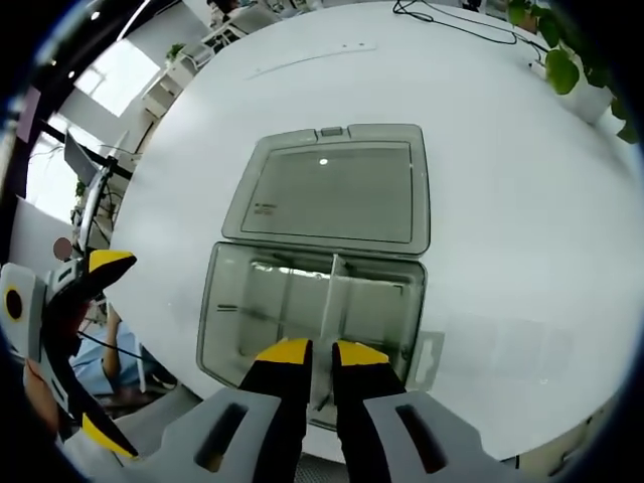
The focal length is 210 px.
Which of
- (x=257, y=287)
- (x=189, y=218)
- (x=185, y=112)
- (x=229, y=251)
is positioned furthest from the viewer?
(x=185, y=112)

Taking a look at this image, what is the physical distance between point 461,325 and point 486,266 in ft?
0.168

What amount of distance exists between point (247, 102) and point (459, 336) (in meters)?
0.442

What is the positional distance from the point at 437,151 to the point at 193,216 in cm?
30.8

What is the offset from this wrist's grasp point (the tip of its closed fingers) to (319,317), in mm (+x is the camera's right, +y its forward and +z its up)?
(-7, 41, 4)

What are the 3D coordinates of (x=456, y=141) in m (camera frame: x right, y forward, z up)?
(0.135, 0.165, 0.106)

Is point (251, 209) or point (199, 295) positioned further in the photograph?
point (199, 295)

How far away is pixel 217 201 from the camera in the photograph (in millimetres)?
245

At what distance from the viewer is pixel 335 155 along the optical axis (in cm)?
17.6

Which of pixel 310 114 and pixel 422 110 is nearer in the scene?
pixel 422 110

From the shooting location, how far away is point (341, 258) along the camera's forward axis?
140 millimetres

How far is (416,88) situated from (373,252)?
0.762ft

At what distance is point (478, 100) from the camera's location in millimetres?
164

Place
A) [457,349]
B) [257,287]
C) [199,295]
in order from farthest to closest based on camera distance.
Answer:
[199,295]
[257,287]
[457,349]

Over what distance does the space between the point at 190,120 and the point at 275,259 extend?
0.467 meters

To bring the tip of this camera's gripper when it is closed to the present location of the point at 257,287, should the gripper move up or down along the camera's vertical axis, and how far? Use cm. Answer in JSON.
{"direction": "up", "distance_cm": 2.3}

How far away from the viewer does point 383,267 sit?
0.140 m

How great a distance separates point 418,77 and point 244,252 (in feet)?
1.011

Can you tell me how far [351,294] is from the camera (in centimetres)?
16.3

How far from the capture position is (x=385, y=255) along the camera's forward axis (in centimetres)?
12.5

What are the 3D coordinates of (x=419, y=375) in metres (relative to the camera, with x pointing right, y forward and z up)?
(0.054, 0.095, -0.073)

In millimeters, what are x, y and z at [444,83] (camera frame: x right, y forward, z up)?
(162, 186, 218)

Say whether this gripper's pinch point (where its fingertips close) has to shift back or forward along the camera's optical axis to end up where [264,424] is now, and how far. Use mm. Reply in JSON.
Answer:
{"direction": "back", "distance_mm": 80}

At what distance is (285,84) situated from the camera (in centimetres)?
28.0

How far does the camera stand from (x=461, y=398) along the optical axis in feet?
0.362

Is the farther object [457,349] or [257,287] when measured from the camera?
[257,287]

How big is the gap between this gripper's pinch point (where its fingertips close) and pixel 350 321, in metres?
0.037
